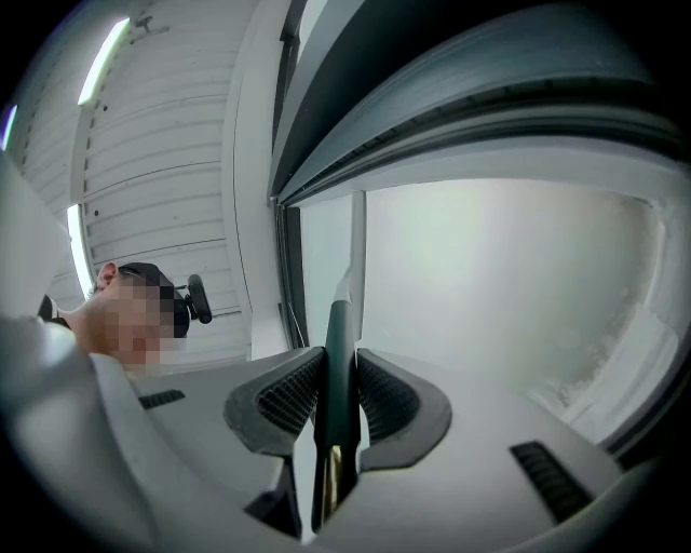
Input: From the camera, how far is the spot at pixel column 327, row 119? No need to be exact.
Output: 10 cm
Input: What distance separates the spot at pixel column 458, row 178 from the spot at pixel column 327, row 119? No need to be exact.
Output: 11 cm
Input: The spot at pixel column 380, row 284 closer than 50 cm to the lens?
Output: yes
